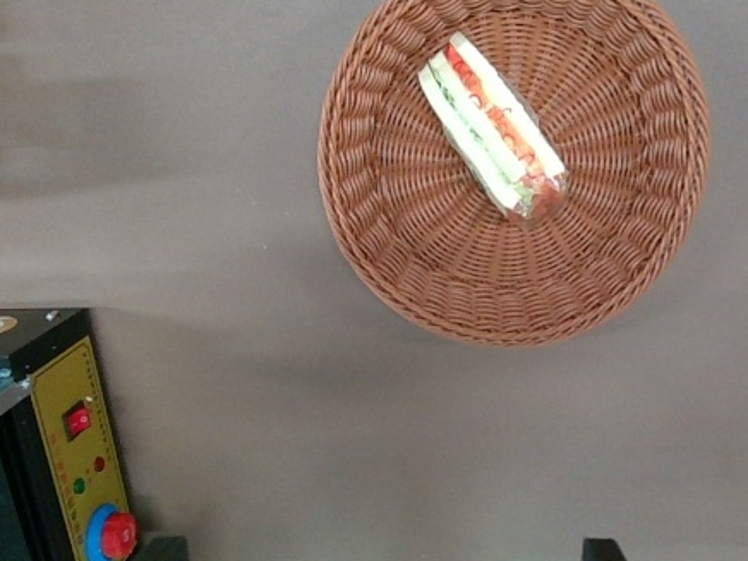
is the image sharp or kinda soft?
It's a bit soft and low-res, but the main objects are still easy to make out.

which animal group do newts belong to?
amphibians

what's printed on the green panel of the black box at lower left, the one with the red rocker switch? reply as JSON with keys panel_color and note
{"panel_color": "yellow", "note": "the panel with the red switch is yellow, not green, and its small printing isn't readable"}

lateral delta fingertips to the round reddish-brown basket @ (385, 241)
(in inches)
left by 1.2 inches

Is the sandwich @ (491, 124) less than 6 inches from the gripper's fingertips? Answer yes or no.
no

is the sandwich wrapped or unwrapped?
wrapped in clear plastic

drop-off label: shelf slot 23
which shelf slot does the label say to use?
The label says shelf slot 23.

